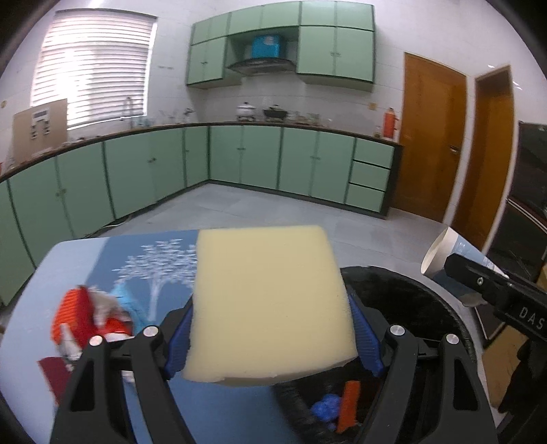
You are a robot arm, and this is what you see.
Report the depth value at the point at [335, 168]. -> 6.2 ft.
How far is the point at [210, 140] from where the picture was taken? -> 7.4 ft.
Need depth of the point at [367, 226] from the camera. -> 5.6 ft.
